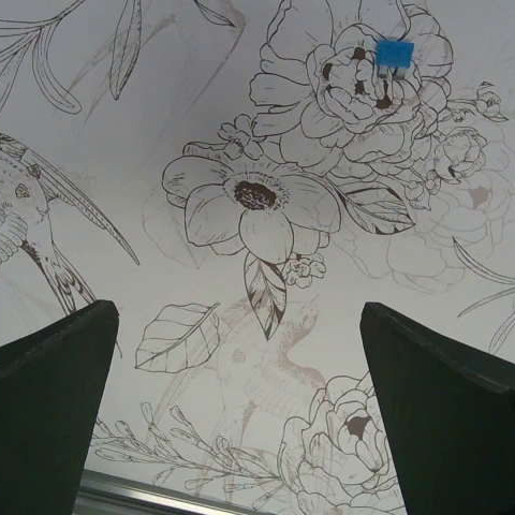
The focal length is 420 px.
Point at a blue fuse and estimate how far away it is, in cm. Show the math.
Position in the image: (394, 54)
Opposite edges: (395, 41), (395, 77)
Span in the image = 77 - 41 = 36 px
Physical span ≈ 1.8 cm
Depth = focal length * physical span / span in the image = 420 * 1.8 / 36 = 21.0 cm
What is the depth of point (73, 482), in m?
0.113
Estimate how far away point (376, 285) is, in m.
0.244
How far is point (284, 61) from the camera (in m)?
0.220
